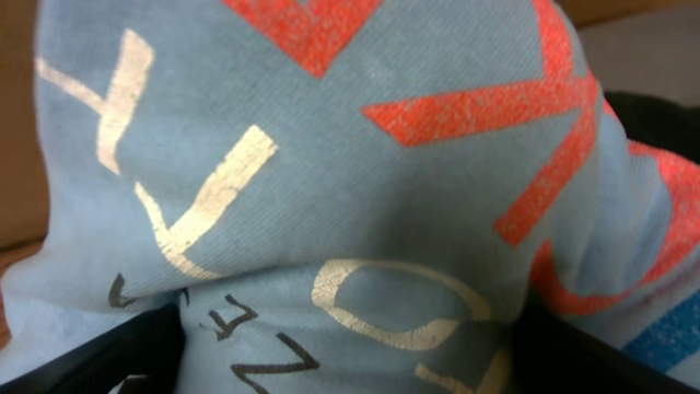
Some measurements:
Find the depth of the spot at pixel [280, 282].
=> Roughly 2.9 in.
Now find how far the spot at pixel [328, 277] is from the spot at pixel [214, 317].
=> Roughly 1.1 in.
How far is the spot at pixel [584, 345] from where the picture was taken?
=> Roughly 2.7 in.
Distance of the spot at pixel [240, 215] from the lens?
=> Roughly 2.6 in.
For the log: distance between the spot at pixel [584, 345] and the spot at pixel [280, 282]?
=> Roughly 2.4 in.
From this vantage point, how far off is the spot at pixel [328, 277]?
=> Roughly 2.8 in.
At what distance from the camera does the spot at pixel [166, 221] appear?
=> Roughly 2.8 in.
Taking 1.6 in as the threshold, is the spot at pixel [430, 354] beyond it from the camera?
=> Yes.
